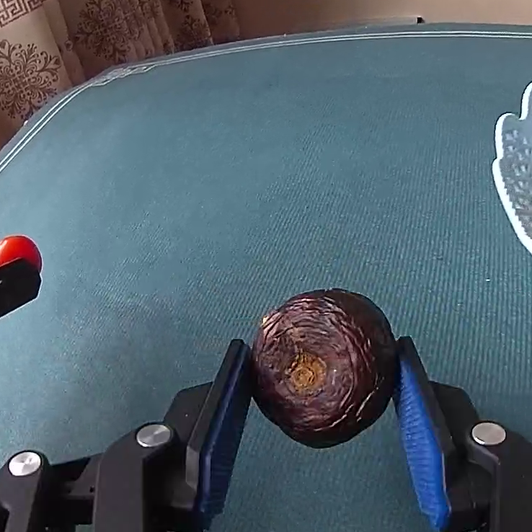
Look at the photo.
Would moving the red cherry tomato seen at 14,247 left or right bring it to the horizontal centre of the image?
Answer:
right
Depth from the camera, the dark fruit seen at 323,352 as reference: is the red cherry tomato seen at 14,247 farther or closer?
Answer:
farther
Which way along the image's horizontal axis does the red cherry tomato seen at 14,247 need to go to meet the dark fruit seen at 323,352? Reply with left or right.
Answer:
right
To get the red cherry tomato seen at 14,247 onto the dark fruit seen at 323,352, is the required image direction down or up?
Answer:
down
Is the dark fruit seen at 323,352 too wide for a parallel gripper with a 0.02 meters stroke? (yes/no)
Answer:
yes
